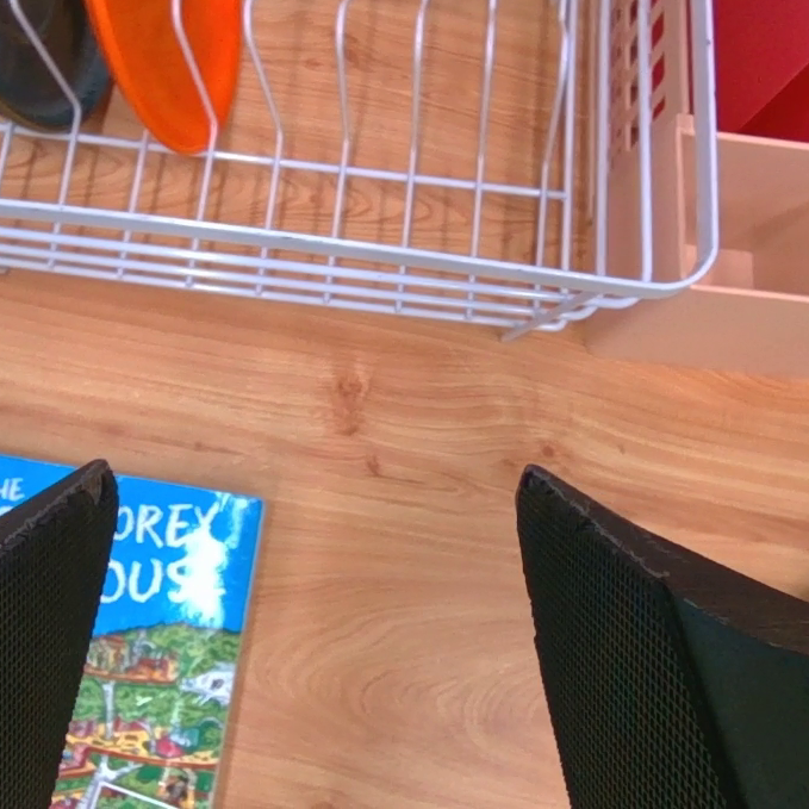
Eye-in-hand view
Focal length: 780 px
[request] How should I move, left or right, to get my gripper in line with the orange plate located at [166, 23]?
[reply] left
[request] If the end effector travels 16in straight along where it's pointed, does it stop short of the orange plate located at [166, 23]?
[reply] No.
